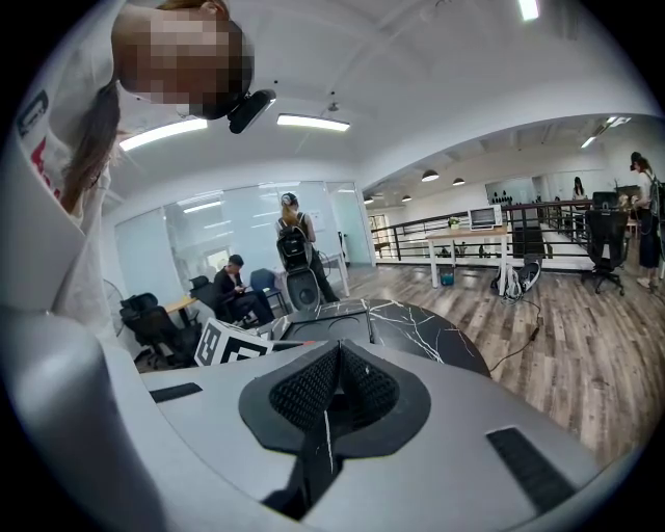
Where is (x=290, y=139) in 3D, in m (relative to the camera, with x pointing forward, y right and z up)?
(2.765, -1.096, 2.694)

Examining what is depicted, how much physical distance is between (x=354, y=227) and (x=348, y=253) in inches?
33.73

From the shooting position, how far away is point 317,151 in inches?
123.20

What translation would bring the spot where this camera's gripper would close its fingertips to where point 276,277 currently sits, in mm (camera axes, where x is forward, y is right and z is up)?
(2502, -1113, -174)

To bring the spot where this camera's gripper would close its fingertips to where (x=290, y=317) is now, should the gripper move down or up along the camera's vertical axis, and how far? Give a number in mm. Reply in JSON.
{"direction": "down", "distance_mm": 185}

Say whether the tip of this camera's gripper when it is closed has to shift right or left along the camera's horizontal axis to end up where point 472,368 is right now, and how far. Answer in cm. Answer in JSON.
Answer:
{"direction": "right", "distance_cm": 26.9}

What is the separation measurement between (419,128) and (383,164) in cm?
109.3

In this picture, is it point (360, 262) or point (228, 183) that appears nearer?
point (228, 183)

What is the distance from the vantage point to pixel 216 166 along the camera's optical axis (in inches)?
83.52

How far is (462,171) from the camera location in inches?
140.77

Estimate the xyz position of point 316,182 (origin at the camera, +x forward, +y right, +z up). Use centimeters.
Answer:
(321.1, -55.1, 182.5)

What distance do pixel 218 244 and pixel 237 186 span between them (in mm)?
1099

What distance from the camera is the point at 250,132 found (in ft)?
7.553

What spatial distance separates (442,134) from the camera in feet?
6.359

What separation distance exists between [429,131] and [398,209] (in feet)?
10.097

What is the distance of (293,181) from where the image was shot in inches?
115.69

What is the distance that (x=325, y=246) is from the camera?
3.405 meters

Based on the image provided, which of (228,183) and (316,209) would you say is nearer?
(228,183)

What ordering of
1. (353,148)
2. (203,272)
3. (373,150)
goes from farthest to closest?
(353,148) > (373,150) > (203,272)

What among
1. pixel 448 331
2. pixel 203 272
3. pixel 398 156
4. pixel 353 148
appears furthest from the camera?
pixel 353 148

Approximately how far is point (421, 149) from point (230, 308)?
13.049ft

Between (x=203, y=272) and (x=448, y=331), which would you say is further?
(x=203, y=272)

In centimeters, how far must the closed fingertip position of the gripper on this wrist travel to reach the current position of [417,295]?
218.9

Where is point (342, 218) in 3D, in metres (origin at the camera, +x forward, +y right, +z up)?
(4.080, 0.027, 1.231)

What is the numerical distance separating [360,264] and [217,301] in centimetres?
353.6

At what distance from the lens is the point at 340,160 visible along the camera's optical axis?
3.474 m

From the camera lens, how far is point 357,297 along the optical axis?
2457 millimetres
